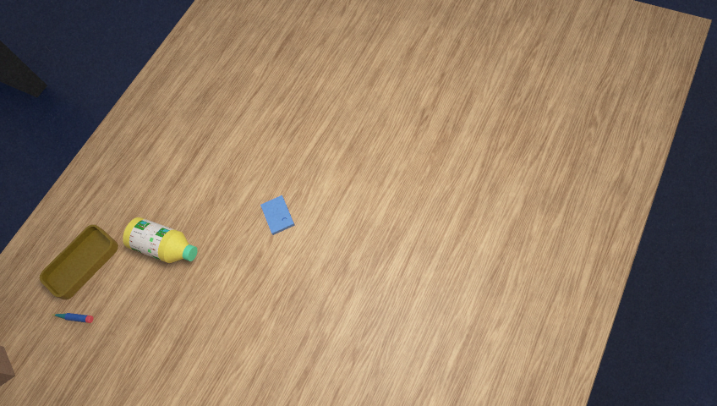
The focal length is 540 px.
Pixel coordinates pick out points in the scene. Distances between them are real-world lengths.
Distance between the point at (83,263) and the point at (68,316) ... 0.111 m
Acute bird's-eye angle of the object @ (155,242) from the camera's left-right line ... 21°
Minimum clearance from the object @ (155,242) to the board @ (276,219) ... 0.144 m
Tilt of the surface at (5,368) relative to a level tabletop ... 90°
